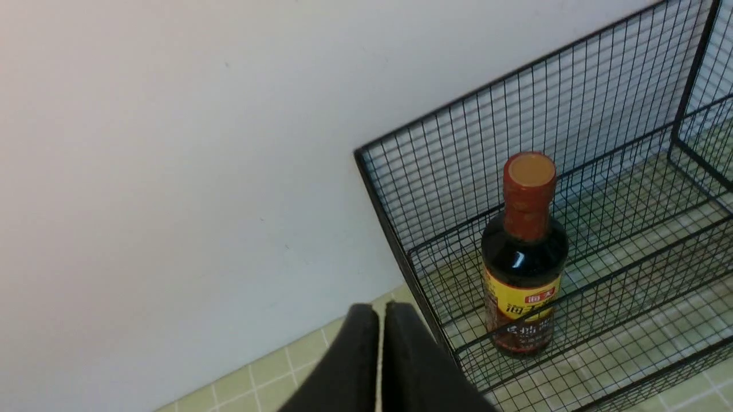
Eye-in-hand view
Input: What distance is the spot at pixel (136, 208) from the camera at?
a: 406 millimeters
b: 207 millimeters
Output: a
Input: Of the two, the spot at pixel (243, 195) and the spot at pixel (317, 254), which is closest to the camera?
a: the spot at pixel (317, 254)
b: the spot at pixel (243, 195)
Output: b
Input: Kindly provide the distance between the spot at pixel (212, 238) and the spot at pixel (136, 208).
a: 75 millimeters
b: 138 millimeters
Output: a
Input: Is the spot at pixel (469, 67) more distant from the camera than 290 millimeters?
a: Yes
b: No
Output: a
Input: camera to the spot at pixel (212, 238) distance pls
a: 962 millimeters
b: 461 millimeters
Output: b
